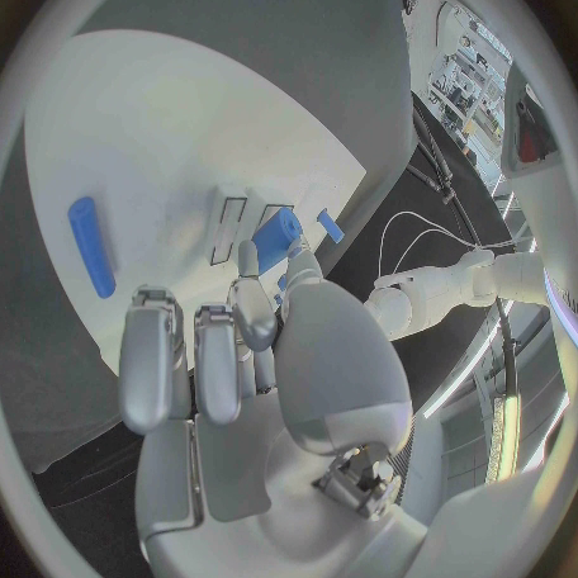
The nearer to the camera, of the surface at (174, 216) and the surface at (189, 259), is the surface at (174, 216).
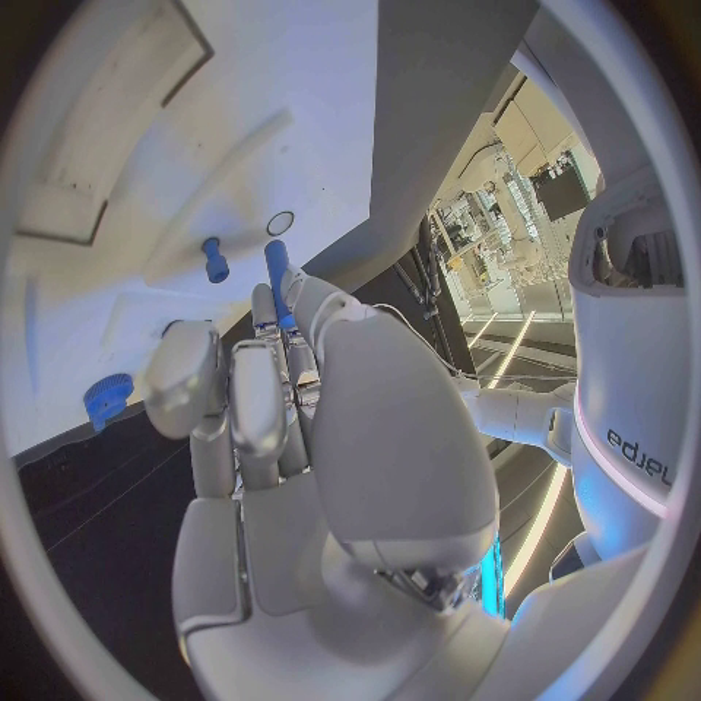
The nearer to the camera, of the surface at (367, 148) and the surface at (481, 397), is the surface at (367, 148).
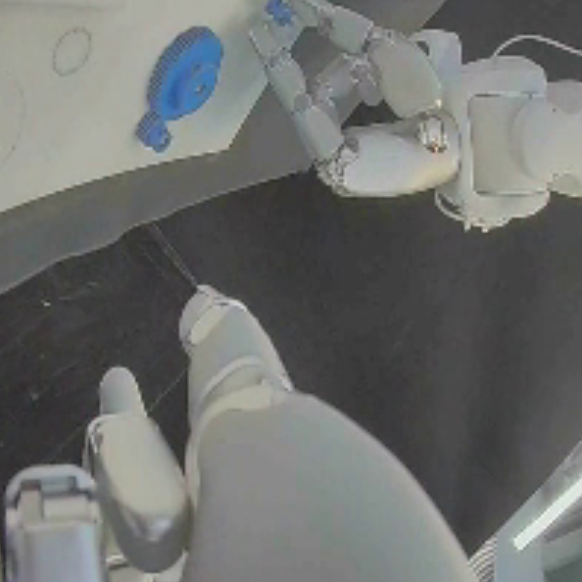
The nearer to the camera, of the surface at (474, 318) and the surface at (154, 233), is the surface at (474, 318).
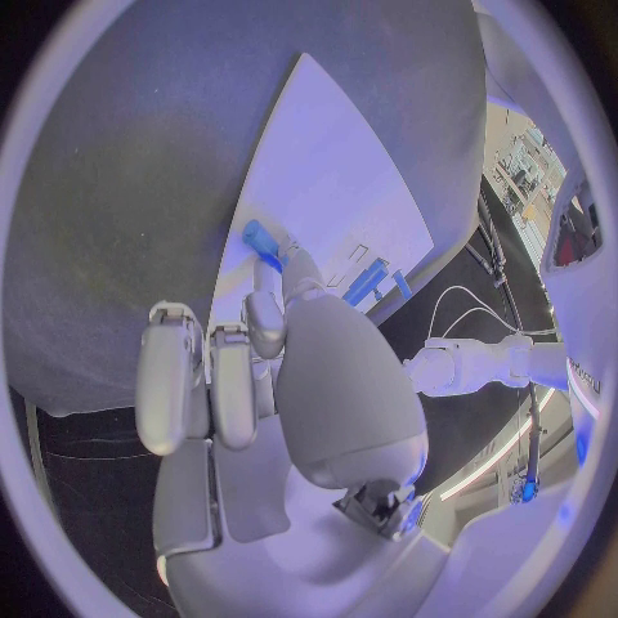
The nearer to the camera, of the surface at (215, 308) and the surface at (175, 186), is the surface at (175, 186).
